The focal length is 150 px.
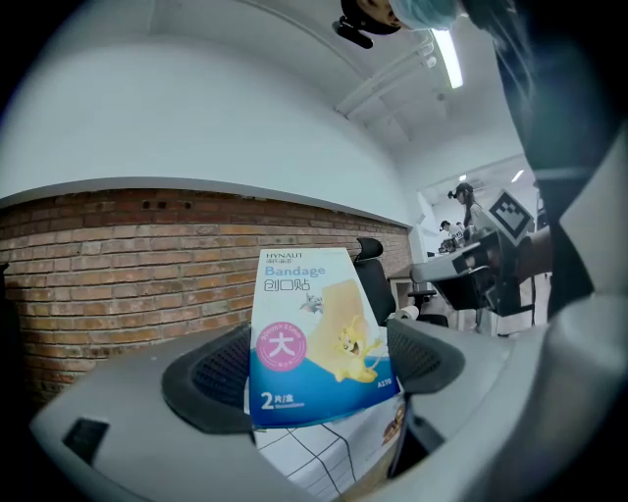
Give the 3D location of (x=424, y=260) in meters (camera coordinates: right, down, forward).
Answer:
(1.971, 0.177, 2.321)

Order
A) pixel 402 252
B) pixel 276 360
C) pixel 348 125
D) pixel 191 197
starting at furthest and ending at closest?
pixel 402 252
pixel 348 125
pixel 191 197
pixel 276 360

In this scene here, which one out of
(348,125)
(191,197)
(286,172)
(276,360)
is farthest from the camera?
(348,125)

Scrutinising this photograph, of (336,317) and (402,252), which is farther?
(402,252)

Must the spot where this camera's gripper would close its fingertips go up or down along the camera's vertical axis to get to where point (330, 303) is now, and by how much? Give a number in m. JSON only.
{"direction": "up", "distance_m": 0.019}

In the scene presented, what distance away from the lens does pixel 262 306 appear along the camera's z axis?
3.45 inches

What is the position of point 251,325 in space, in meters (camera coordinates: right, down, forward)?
(-0.037, 0.044, 0.077)

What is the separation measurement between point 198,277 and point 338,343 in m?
0.690

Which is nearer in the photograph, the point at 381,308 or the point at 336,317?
the point at 336,317

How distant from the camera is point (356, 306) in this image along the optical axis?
0.093m

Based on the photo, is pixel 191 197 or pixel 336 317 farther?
pixel 191 197

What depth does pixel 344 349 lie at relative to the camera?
72mm

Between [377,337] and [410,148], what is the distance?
3.439 m

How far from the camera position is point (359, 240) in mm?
1074

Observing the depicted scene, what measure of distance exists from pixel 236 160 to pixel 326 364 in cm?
80.1

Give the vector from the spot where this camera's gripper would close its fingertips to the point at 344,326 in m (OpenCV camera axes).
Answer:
(0.010, -0.008, -0.028)

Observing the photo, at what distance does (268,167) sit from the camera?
69.4 cm

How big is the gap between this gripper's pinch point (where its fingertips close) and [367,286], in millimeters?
1032

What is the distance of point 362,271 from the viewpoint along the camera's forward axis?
1.100m

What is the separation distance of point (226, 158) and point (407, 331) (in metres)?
0.812

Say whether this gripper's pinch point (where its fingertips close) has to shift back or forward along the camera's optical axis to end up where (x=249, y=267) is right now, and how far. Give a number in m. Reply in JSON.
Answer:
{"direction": "forward", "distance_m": 0.583}

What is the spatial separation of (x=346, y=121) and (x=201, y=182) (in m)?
1.912

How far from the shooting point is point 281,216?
858 mm

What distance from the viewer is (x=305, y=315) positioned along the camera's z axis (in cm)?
8.4

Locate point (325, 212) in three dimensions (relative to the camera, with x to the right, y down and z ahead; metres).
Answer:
(0.079, -0.293, 1.112)

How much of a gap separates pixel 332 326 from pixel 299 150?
105.6cm

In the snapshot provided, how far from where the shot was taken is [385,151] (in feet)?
7.391
